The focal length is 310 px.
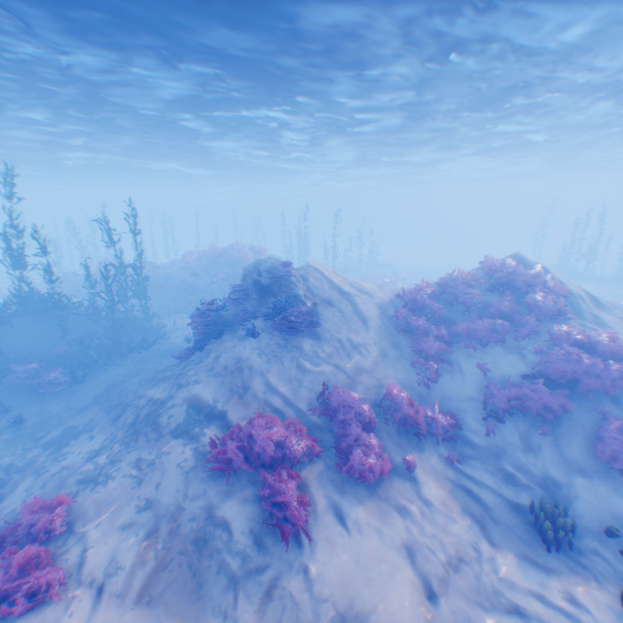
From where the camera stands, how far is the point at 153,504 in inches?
279

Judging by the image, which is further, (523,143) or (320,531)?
(523,143)

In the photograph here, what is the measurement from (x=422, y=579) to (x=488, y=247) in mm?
78275

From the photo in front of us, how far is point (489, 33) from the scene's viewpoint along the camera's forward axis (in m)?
11.3

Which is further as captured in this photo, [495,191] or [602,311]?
[495,191]

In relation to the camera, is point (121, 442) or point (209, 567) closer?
point (209, 567)

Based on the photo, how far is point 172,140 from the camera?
24.7 metres

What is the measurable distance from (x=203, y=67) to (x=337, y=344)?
42.8ft

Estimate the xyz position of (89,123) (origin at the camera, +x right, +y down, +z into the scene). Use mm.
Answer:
(-14415, -12207, 20188)

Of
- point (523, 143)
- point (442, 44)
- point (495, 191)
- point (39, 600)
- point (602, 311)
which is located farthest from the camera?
point (495, 191)

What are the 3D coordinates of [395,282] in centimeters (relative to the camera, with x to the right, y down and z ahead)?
(830, -283, 3070)

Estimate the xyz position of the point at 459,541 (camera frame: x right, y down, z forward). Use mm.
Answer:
(3392, 5260, 7117)

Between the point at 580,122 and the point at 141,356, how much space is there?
105 feet

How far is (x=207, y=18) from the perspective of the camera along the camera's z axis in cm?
1015

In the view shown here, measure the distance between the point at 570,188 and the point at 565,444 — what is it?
8707 centimetres

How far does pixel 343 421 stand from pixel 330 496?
6.95 ft

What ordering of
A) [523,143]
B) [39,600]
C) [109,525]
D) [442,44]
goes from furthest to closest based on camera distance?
1. [523,143]
2. [442,44]
3. [109,525]
4. [39,600]

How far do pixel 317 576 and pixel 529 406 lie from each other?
7.61 m

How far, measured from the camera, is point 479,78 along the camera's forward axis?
14.9 meters

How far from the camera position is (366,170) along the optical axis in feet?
135

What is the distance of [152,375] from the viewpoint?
1252cm

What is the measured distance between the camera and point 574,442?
8641 mm

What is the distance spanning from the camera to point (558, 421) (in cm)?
916
